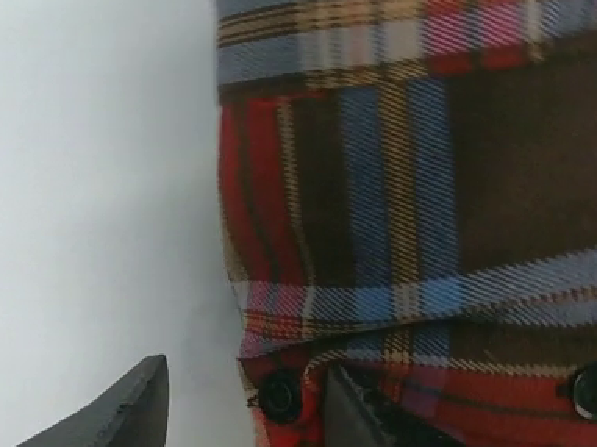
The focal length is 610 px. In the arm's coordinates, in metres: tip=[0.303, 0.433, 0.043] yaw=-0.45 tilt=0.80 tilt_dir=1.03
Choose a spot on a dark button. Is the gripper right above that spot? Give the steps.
Dark button: pixel (280, 399)
Spot straight below the gripper: (242, 355)
Offset right in the picture ≈ 0.008 m
Offset up in the picture ≈ -0.010 m
Picture right, in the arm's axes = (cos(yaw), sin(yaw)) = (cos(-0.45), sin(-0.45)) = (0.900, -0.435)
Picture up, in the arm's axes = (-sin(yaw), cos(yaw)) = (0.435, 0.900)
Move = offset right × picture right + offset up × picture up = 0.008 × (0.900, -0.435) + (-0.010) × (0.435, 0.900) = (0.003, -0.012) m
New position = tip + move = (0.303, 0.433) + (0.003, -0.012) = (0.306, 0.421) m
Distance to move = √(0.003² + (-0.012)²) = 0.012 m
Lined up (within 0.02 m)? 0.012 < 0.02, so yes
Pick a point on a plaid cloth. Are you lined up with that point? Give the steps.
Plaid cloth: pixel (482, 122)
Spot straight below the gripper: (242, 355)
Offset right in the picture ≈ 0.048 m
Offset up in the picture ≈ 0.052 m
Picture right, in the arm's axes = (cos(yaw), sin(yaw)) = (cos(-0.45), sin(-0.45)) = (0.900, -0.435)
Picture up, in the arm's axes = (-sin(yaw), cos(yaw)) = (0.435, 0.900)
Move = offset right × picture right + offset up × picture up = 0.048 × (0.900, -0.435) + 0.052 × (0.435, 0.900) = (0.066, 0.026) m
New position = tip + move = (0.303, 0.433) + (0.066, 0.026) = (0.369, 0.459) m
Distance to move = √(0.066² + 0.026²) = 0.071 m
Lined up (within 0.02 m)? 0.071 ≥ 0.02, so no
